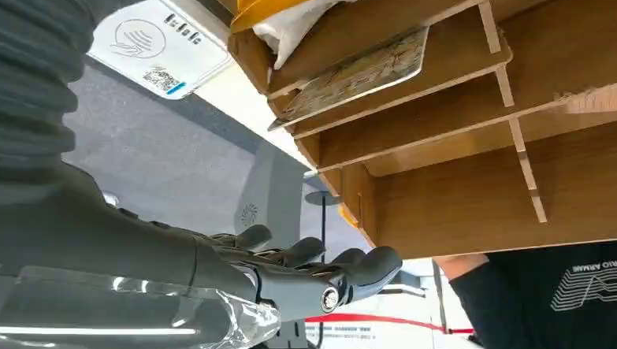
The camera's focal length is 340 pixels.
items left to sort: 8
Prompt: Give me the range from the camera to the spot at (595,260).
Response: 648 millimetres

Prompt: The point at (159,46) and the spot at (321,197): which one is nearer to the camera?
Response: The point at (159,46)

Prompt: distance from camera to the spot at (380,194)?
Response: 247 millimetres

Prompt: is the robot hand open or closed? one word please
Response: open

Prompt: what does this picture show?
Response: a dark robotic hand next to a brown shelf-like unit with compartments, with part of a person in black clothing at the edge.

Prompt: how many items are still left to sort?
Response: 8 items

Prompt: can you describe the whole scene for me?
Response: a dark robotic hand with a ribbed sleeve and clear plastic around part of it reaches in from the left. next to it is a brown wooden-looking unit with several compartments, and a white panel with a hand symbol and a qr code sits at the top left. part of a person in a black top shows at the lower right, and there's a grey surface in the background.

